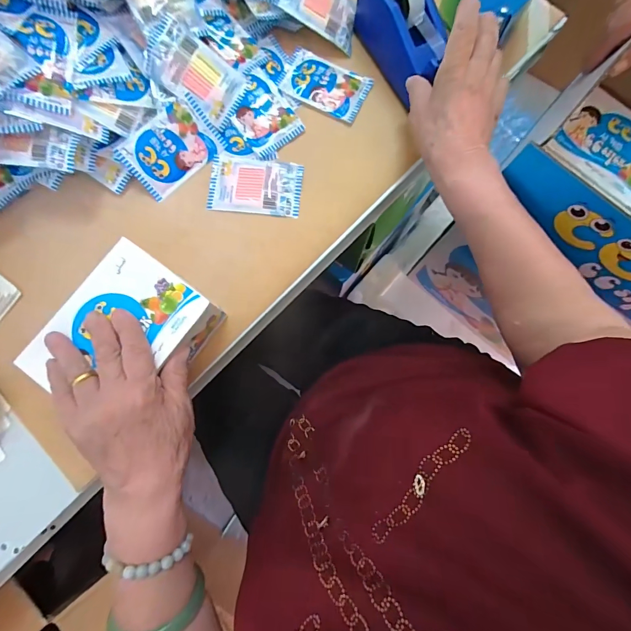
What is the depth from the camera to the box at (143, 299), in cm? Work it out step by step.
Edges: (159, 261), (47, 392)
Real span parallel to the image plane ~ 16.0 cm
Span in the image = sqrt((159 - 47)**2 + (392 - 261)**2) = 172 px
Focal length ~ 350 px
Depth = focal length * real span / span in the image = 350 * 16.0 / 172 = 32.6 cm
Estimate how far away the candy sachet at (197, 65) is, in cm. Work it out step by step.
Edges: (148, 35), (236, 108)
Real span parallel to the image plane ~ 12.4 cm
Span in the image = sqrt((236 - 148)**2 + (108 - 35)**2) = 114 px
Depth = focal length * real span / span in the image = 350 * 12.4 / 114 = 38.1 cm
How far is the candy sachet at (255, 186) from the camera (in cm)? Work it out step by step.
Edges: (209, 181), (301, 193)
Real span parallel to the image plane ~ 10.7 cm
Span in the image = sqrt((301 - 209)**2 + (193 - 181)**2) = 93 px
Depth = focal length * real span / span in the image = 350 * 10.7 / 93 = 40.3 cm
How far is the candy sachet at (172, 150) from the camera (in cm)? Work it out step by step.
Edges: (133, 176), (194, 118)
Real span parallel to the image plane ~ 9.5 cm
Span in the image = sqrt((194 - 133)**2 + (176 - 118)**2) = 84 px
Depth = focal length * real span / span in the image = 350 * 9.5 / 84 = 39.6 cm
